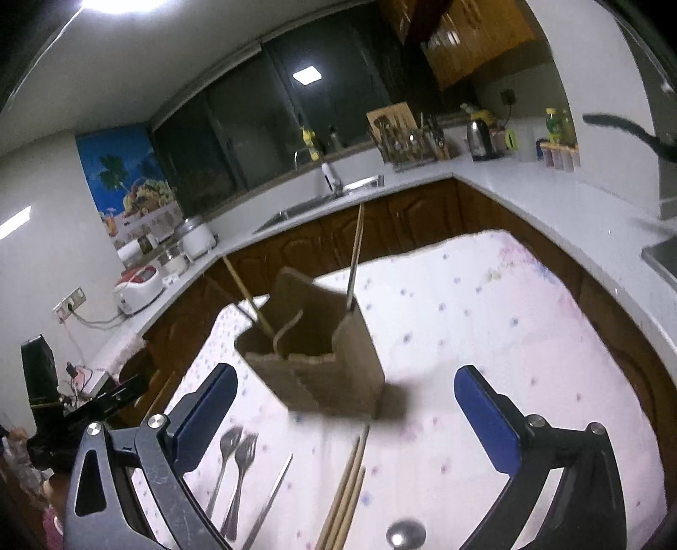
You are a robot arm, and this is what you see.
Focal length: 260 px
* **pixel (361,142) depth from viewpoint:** 5.5 feet
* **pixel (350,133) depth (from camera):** 5.4 feet
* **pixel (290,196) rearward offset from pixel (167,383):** 2.8 feet
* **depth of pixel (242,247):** 4.8 feet
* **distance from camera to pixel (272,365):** 1.0 feet
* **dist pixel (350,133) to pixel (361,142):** 0.4 feet
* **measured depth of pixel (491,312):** 1.2 feet
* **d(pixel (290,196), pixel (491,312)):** 5.7 feet
